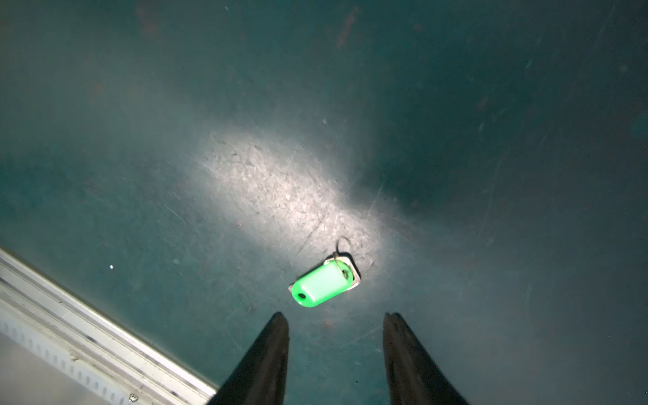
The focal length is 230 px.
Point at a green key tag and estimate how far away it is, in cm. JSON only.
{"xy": [334, 277], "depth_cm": 15.2}
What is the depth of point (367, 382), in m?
0.18
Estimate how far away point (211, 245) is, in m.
0.17
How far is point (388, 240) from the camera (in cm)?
14.1
